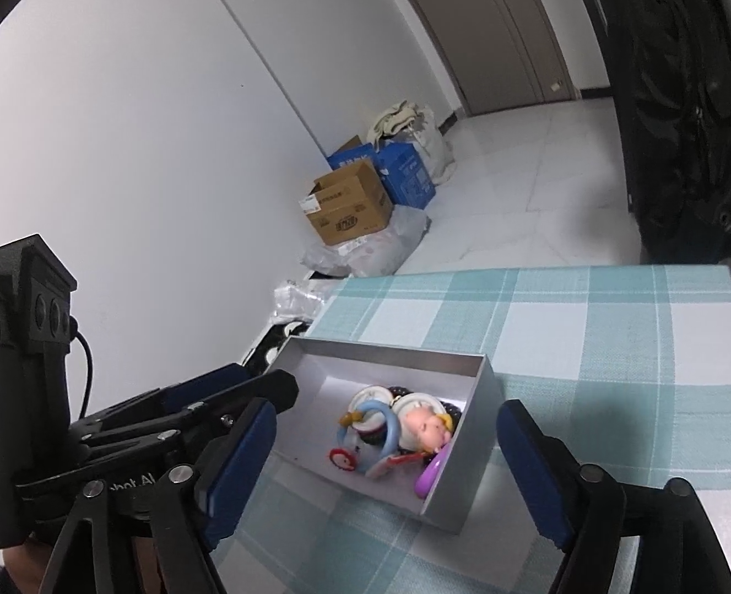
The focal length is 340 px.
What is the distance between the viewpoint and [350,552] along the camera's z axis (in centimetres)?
18.4

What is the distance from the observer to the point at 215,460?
0.072 meters

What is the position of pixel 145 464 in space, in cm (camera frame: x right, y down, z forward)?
(-7.1, 5.1, 8.1)

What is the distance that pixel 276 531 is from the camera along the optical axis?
220mm

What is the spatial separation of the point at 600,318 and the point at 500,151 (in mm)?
1596

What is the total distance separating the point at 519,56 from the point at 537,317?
2307mm

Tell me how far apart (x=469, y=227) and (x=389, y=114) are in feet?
2.089

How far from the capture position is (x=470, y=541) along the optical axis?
15.6 cm

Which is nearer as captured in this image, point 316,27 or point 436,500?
point 436,500

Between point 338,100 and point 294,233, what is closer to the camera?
point 294,233

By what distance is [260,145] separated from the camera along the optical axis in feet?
3.687

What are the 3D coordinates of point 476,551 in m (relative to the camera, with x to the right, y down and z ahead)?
(0.062, 0.148, 0.149)

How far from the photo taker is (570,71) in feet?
5.013

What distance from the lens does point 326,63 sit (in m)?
1.317

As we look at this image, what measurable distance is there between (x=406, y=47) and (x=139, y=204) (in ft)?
6.199

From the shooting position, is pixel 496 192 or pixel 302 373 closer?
pixel 302 373

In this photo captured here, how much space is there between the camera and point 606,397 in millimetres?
174

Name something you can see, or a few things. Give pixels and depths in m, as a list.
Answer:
- box (470, 448): 0.166 m
